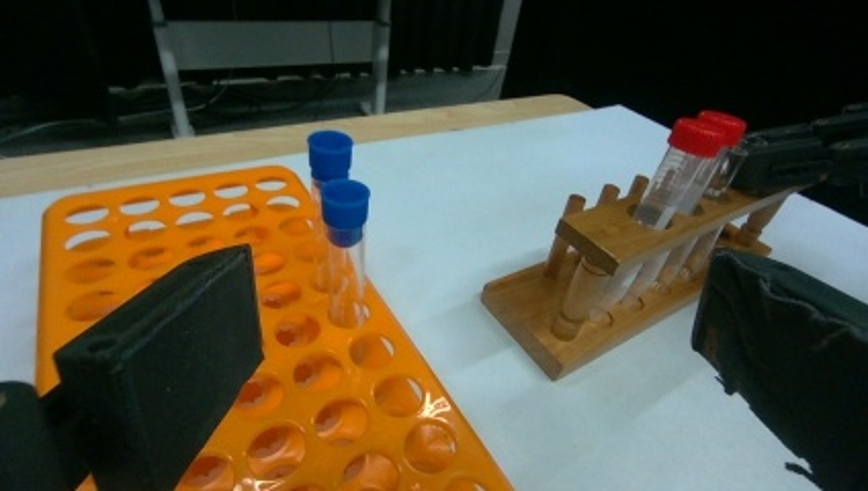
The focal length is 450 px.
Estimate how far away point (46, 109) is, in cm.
149.0
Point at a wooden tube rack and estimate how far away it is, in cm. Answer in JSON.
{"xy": [604, 244], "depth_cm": 19.3}
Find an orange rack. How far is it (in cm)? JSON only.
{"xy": [344, 420], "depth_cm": 16.0}
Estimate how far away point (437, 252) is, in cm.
30.8
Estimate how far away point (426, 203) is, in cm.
35.3
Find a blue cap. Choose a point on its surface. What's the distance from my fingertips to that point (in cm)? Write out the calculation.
Where the fingertips would meet: pixel (474, 272), depth ≈ 11.2 cm
Blue cap: pixel (330, 144), depth ≈ 16.4 cm
Ahead = object depth − fingertip depth = 16.4 − 11.2 = 5.2 cm
Right of the fingertips ≈ -4.8 cm
Down from the fingertips ≈ -4.4 cm
Total distance = √(ahead² + right² + down²) = √(5.2² + (-4.8)² + (-4.4)²) = 8.3 cm
